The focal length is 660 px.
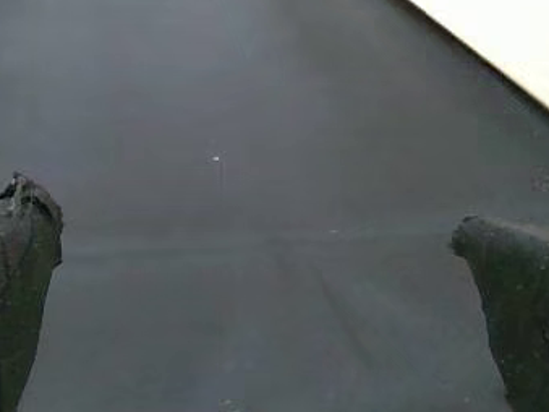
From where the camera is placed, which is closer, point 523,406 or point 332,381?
point 523,406

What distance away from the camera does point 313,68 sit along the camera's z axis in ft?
1.066

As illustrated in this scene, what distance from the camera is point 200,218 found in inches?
9.53

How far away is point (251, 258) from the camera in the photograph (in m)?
0.231

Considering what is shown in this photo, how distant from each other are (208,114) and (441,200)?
4.15 inches

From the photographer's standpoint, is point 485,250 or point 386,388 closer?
point 485,250

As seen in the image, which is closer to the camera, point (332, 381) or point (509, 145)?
point (332, 381)

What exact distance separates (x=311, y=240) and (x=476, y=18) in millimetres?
167

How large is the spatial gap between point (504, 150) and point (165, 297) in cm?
16.4

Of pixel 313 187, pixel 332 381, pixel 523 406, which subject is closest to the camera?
pixel 523 406

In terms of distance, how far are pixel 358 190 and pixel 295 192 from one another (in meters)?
0.025

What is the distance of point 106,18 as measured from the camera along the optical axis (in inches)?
13.47

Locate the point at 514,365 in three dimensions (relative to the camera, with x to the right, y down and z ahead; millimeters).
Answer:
(32, 21, 93)

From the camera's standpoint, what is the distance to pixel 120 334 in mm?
203

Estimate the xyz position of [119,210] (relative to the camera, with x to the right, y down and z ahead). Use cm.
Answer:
(-5.8, 0.1, 24.1)

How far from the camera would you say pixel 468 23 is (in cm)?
33.7

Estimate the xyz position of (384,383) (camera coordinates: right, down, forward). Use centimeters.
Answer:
(3.2, 5.2, 20.2)

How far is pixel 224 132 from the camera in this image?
0.281 meters

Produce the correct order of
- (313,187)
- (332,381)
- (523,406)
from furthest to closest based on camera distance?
1. (313,187)
2. (332,381)
3. (523,406)

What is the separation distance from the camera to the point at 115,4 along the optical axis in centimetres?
35.5

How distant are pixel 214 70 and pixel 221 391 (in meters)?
0.171

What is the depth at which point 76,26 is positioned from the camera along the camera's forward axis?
333mm

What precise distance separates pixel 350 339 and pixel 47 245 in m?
0.134
